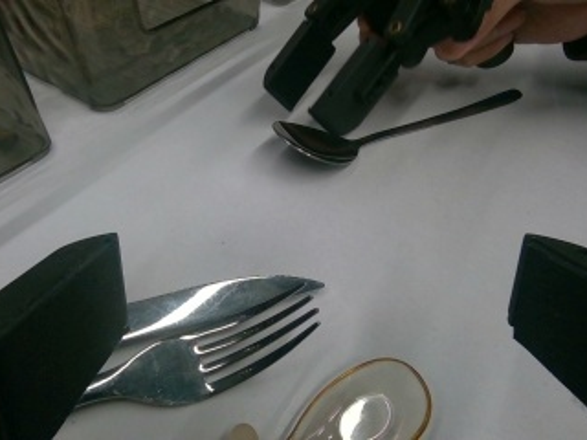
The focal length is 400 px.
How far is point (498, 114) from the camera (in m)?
0.250
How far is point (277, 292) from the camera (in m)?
0.153
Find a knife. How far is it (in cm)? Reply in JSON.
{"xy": [217, 305], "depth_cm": 14.7}
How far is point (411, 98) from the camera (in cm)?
25.4
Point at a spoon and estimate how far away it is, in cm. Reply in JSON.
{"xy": [321, 145], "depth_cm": 19.8}
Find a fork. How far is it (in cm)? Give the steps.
Location: (167, 376)
Edge pixels: (190, 336), (208, 397)
Size in the image = sqrt((208 - 190)^2 + (397 - 336)^2) = 64 px
True size: about 2.1 cm
Depth = focal length * true size / size in the image = 400 * 2.1 / 64 = 13.1 cm
